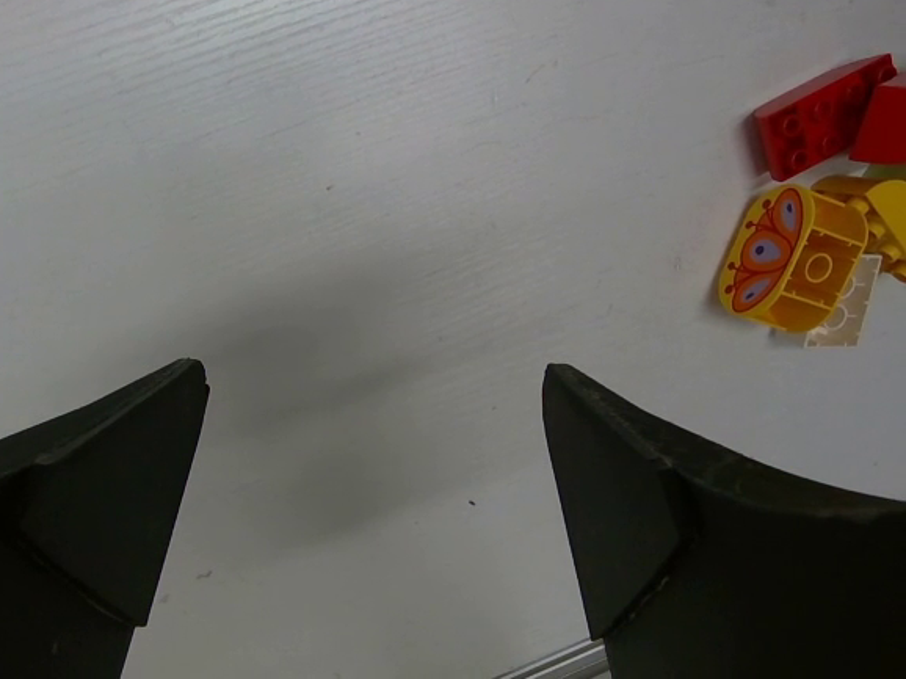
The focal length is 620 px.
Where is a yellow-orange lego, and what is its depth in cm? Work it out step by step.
Position in the image: (797, 251)
Edges: (763, 321), (821, 194)
Apparent size = sqrt((821 - 763)^2 + (321 - 194)^2) = 140 px
Physical size: about 6.1 cm
Distance = focal length * physical size / apparent size = 620 * 6.1 / 140 = 27.0 cm
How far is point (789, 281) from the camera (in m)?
0.270
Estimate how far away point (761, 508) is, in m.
0.061
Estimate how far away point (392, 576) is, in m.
0.324
